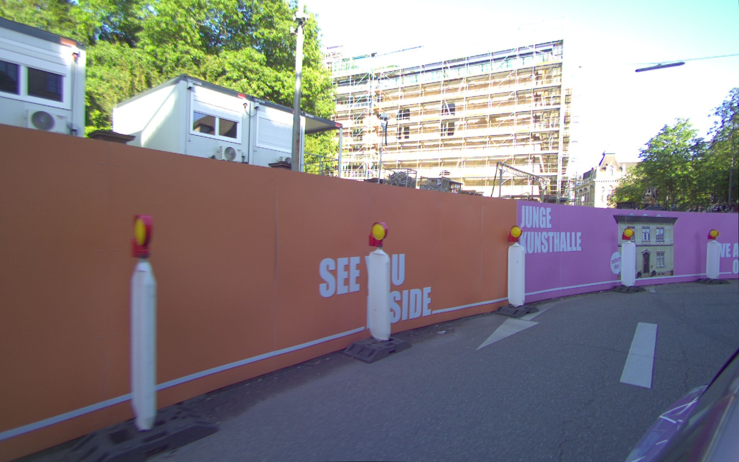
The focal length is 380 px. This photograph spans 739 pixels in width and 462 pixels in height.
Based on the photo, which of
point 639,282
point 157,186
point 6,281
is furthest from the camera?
point 639,282

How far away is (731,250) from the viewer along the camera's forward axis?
11654mm

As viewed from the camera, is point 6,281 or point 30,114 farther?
point 30,114

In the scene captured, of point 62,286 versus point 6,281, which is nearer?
point 6,281

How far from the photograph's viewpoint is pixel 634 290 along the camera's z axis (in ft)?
30.1

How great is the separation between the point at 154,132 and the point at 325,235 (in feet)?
38.3

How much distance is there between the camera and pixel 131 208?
2805mm

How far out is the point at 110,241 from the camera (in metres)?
2.73

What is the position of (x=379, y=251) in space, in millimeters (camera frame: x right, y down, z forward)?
(189, 309, 4926)

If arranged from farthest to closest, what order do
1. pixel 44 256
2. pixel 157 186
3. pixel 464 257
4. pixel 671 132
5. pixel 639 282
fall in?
pixel 671 132, pixel 639 282, pixel 464 257, pixel 157 186, pixel 44 256

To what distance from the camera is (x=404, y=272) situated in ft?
17.6

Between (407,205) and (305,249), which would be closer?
(305,249)

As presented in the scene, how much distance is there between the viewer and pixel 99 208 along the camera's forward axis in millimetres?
2645

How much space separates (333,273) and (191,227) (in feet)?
5.54

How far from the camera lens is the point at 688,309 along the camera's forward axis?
7.05 m

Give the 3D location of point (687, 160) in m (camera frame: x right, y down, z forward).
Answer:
(30.59, -6.06, 36.24)

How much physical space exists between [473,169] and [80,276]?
135 feet

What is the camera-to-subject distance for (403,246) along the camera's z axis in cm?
534

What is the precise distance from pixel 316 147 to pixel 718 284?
2524 centimetres

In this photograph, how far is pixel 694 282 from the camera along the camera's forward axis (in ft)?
34.7

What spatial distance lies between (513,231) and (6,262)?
680 cm

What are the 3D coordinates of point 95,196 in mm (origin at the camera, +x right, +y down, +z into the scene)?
(-1851, -196, 2627)

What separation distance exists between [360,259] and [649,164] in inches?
1752
